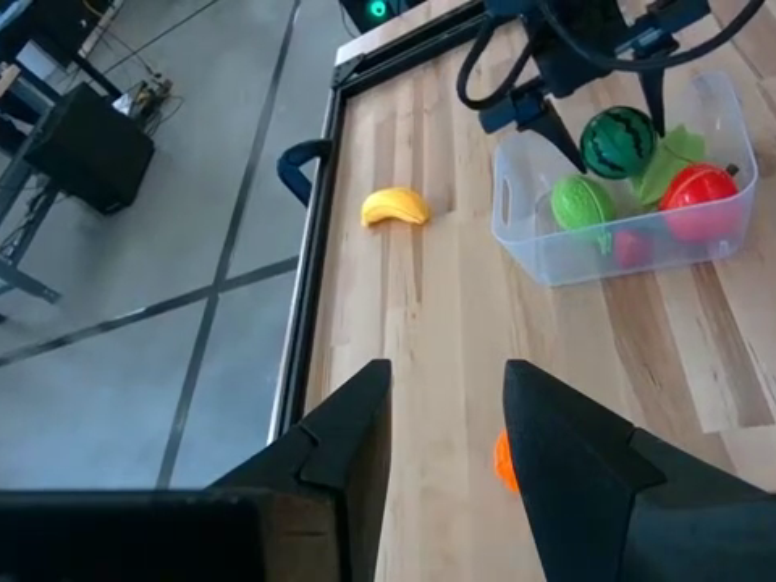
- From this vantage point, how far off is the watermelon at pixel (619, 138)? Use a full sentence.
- In camera coordinates, the watermelon at pixel (619, 138) has a depth of 43.1 cm.
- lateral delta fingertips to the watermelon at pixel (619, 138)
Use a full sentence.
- Seen from the wrist camera, the watermelon at pixel (619, 138) is offset from the fingertips by 16.3 cm right.
